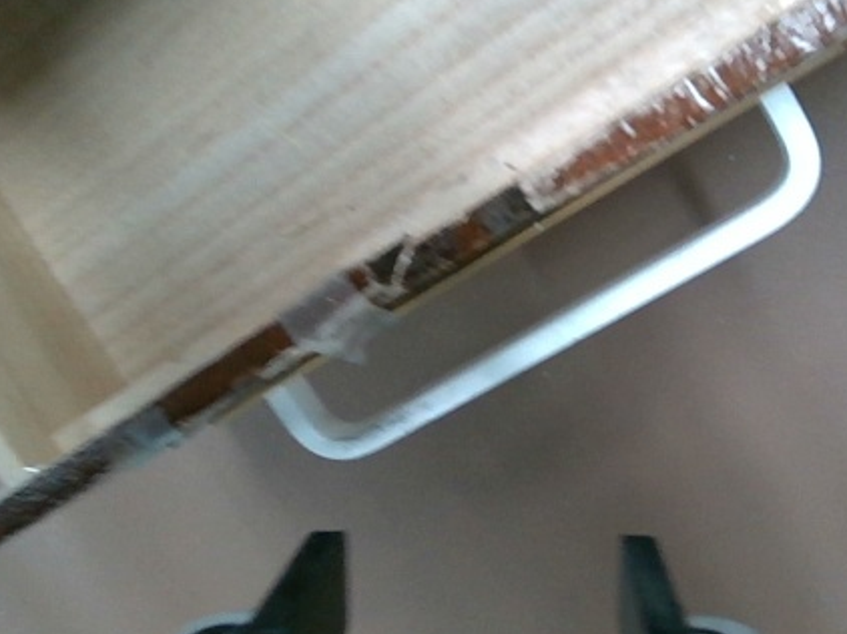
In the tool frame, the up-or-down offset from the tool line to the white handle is 1.2 centimeters up.
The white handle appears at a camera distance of 22.8 centimeters.
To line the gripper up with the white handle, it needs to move 4.7 centimeters to the left.
